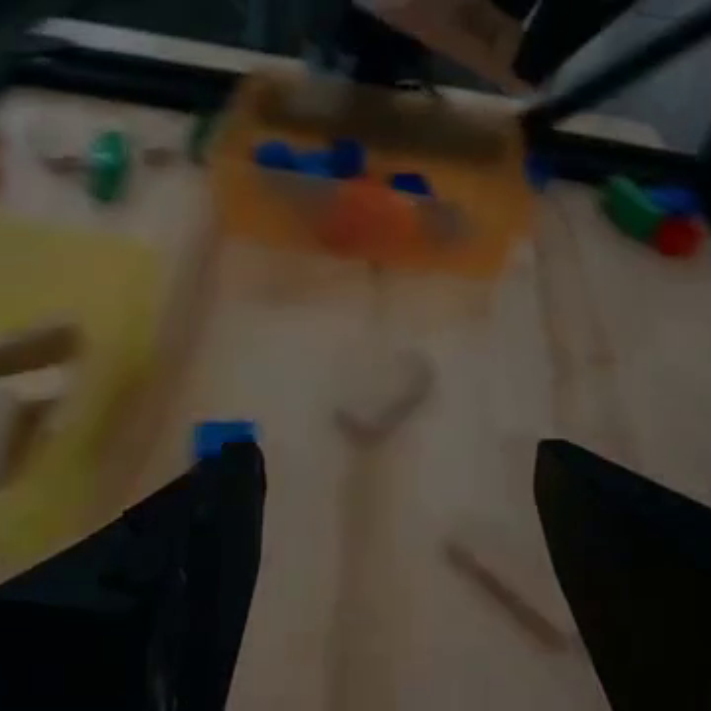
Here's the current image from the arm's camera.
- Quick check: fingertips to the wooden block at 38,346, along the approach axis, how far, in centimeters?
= 26.4
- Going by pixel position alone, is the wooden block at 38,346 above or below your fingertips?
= above
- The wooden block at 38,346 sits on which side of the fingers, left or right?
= left
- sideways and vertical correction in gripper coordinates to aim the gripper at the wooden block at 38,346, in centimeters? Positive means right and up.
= [-19.9, -6.7]
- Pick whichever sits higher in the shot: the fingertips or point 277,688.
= the fingertips
